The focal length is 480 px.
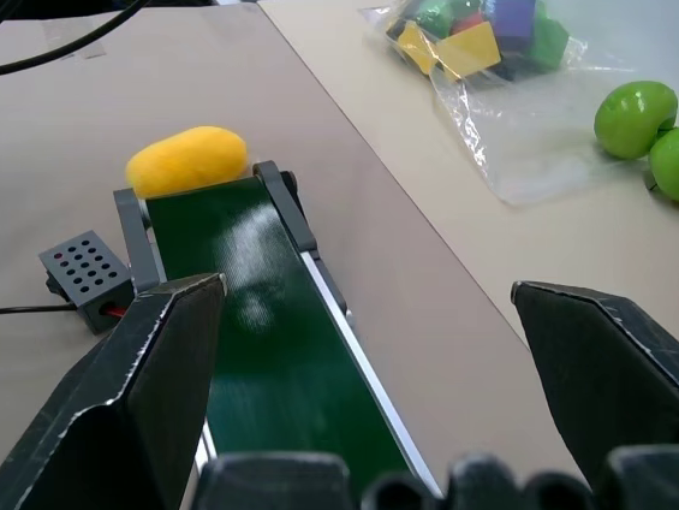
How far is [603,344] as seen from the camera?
0.07m

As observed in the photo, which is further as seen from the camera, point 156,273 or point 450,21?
point 450,21

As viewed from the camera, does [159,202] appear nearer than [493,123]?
Yes

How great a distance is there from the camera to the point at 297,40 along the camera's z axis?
0.60 m

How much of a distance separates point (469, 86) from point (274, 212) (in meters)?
0.34

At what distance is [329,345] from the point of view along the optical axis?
0.26 metres

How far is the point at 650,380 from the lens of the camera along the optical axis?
6.1cm

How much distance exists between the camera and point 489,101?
551 mm

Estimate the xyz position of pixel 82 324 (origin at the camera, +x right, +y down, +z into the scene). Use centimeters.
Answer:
(-17.0, 4.6, 30.8)

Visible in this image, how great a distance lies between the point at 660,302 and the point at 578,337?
0.39 m

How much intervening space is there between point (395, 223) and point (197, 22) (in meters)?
0.39

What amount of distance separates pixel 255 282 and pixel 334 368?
0.243 ft

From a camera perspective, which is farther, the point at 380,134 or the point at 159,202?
the point at 380,134

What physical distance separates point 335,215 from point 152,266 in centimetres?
17.7

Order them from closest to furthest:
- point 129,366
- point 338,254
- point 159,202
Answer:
point 129,366 < point 159,202 < point 338,254

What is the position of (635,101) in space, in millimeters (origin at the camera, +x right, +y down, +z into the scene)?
(289, -150, 464)

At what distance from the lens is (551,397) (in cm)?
8.8

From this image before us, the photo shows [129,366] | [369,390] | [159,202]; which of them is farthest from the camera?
[159,202]

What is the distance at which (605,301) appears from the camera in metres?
0.07

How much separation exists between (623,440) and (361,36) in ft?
2.11

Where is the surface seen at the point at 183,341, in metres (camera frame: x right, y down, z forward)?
(-0.024, 0.013, 0.073)

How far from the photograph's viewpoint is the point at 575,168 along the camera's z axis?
0.49 metres

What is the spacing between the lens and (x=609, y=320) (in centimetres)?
6.9
